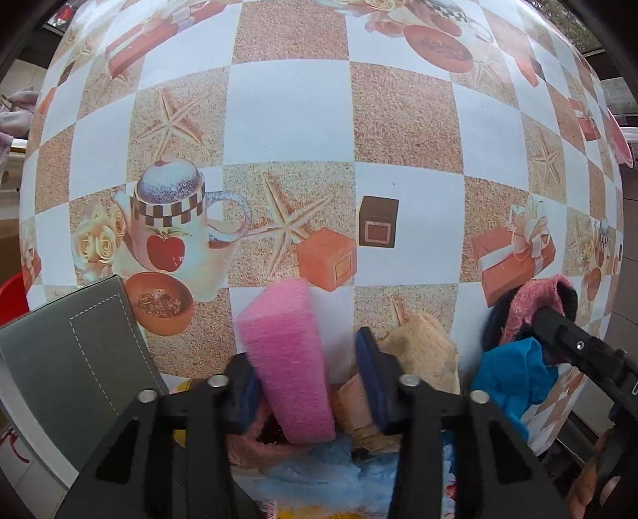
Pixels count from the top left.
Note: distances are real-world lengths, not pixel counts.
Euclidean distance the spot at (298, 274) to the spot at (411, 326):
2.5 inches
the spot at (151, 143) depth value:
4.0 inches
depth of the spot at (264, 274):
4.8 inches
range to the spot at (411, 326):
4.6 inches
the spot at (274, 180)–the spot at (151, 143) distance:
3.1 inches
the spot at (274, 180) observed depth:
4.4 inches
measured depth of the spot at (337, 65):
3.8 inches
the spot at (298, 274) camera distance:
4.8 inches
